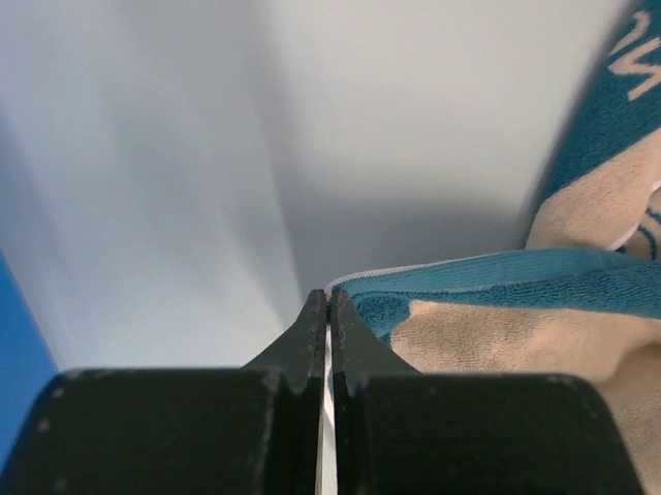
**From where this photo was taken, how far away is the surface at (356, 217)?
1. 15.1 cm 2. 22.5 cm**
2

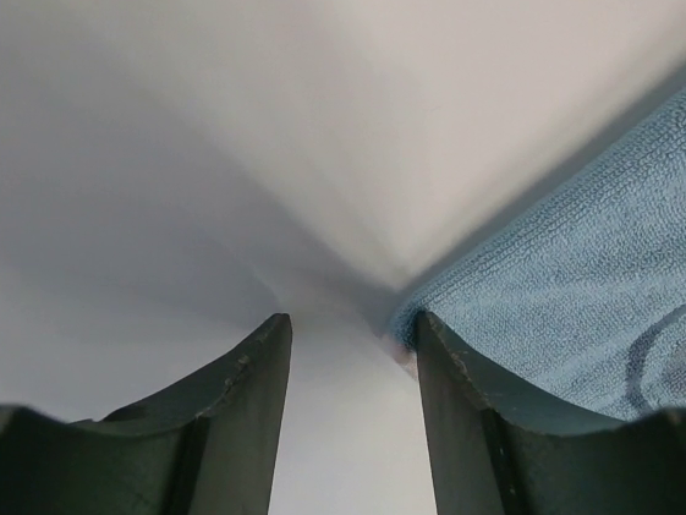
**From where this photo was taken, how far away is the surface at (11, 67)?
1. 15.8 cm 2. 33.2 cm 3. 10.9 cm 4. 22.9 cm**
3

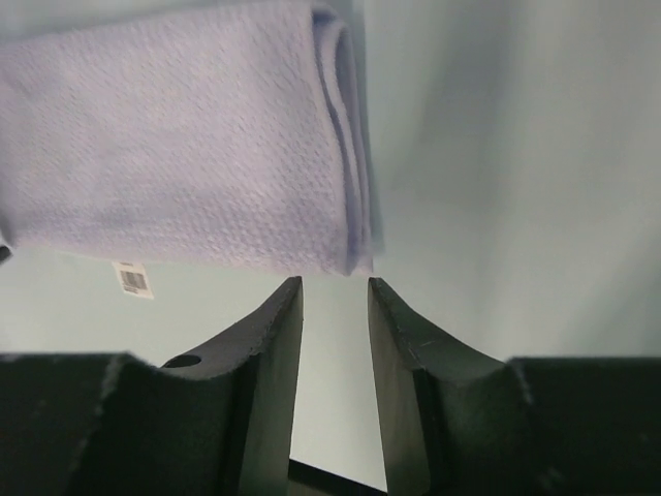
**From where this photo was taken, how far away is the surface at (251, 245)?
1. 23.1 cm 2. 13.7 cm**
1

